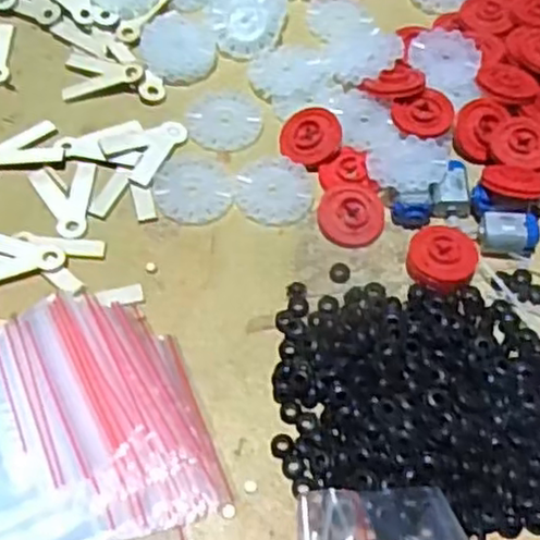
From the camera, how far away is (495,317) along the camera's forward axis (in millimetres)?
349

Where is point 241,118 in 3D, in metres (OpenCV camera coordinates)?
(-0.015, -0.080, 0.411)

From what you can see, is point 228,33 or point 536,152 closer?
point 536,152

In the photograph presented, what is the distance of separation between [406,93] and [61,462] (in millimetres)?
252

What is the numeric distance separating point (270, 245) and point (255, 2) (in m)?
0.151

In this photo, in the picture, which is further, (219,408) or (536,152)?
(536,152)

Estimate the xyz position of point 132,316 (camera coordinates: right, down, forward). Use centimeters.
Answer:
(-6.1, 2.1, 34.3)

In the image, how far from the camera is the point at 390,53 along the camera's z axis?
1.373ft

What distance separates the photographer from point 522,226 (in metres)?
0.362

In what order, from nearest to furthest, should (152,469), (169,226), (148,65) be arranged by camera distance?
1. (152,469)
2. (169,226)
3. (148,65)

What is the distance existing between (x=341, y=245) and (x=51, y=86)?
0.180m

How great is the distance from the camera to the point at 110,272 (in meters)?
0.359

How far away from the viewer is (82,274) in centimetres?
35.6

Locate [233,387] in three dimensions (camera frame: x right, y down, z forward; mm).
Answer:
(-16, 51, 332)

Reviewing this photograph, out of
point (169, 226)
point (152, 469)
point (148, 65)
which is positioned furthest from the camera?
point (148, 65)

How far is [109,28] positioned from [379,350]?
24.6 cm

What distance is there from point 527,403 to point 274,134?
0.187m

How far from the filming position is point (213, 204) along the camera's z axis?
0.382m

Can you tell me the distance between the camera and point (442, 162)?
38.4 centimetres

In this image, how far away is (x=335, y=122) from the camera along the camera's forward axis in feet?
1.298

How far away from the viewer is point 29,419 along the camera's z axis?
12.18 inches

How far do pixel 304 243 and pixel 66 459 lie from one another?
14.9cm

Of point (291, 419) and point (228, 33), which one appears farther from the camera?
point (228, 33)
